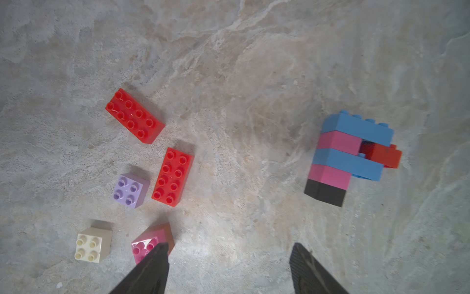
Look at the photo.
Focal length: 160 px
- Distance of the lilac square brick at column 131, row 188 from the gripper fingertips? [centimetres] No need to be exact.
- 16 centimeters
- how far away is the pink brick at column 336, row 140 from the camera in this shot
[centimetres] No need to be exact.
- 19 centimeters
- Looking at the gripper, is the pink brick at column 336, row 140 off to its left or its right?
- right
